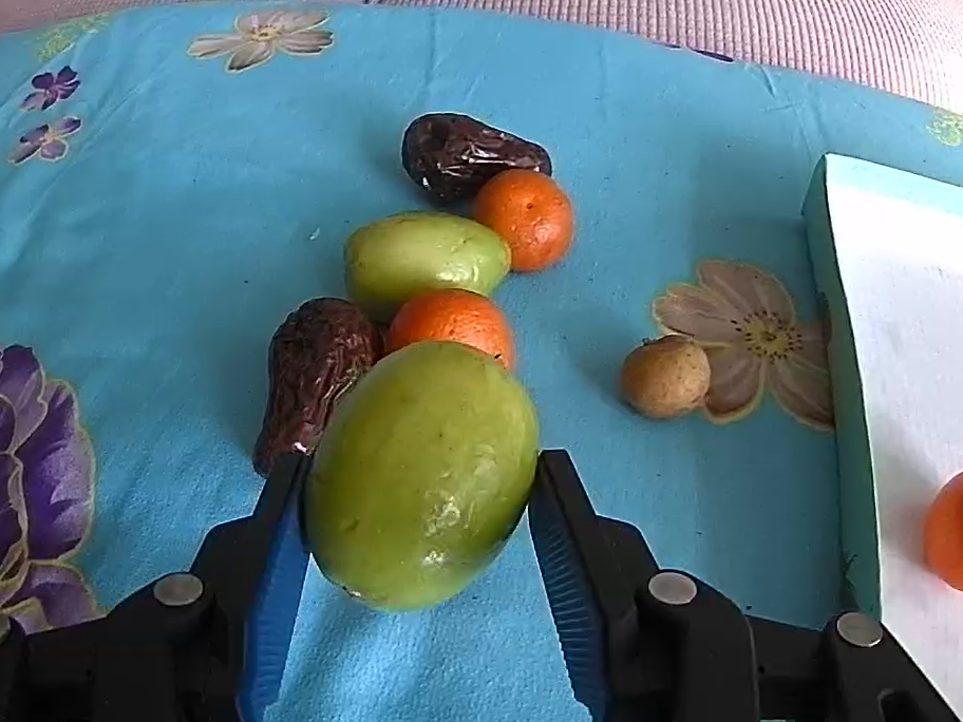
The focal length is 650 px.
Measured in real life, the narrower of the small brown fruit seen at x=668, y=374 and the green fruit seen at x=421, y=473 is the small brown fruit.
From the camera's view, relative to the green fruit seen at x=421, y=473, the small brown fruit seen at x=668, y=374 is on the right.
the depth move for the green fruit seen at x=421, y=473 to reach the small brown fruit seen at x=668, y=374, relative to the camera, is farther
